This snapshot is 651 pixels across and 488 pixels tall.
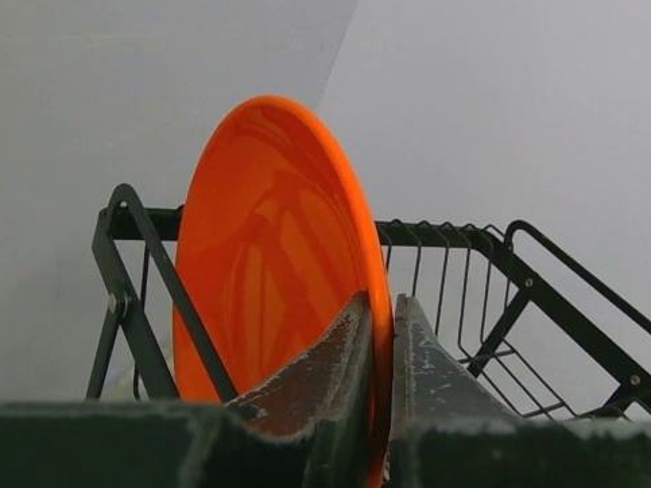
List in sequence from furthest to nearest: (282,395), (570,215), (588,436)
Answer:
(570,215)
(282,395)
(588,436)

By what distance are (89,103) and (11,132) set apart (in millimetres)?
47

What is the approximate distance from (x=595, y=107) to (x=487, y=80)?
4.11 inches

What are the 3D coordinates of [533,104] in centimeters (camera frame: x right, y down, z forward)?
(19.8, -13.3, 53.1)

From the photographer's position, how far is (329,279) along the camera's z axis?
0.184 meters

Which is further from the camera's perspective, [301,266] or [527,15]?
[527,15]

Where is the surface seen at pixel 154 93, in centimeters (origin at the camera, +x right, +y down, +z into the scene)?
(-10.5, -9.4, 38.1)

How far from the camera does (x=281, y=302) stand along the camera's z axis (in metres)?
0.209

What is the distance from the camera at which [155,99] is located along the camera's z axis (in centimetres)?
38.5

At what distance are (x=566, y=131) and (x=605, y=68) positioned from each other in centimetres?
6.6

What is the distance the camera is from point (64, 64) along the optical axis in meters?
0.308

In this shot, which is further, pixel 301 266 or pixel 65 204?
pixel 65 204

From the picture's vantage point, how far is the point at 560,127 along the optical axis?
0.527 meters

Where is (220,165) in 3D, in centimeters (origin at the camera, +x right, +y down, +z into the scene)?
(-3.7, -2.9, 22.0)

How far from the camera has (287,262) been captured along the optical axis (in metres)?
0.204

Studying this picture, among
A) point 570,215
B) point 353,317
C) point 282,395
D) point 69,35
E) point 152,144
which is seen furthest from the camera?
point 570,215

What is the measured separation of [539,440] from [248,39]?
0.448 meters

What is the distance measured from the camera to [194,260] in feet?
0.800

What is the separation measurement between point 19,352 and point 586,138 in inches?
19.03

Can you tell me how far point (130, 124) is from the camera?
376 millimetres

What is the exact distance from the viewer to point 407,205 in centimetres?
61.5

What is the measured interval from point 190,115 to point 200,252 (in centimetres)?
21.3

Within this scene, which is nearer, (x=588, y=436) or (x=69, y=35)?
(x=588, y=436)
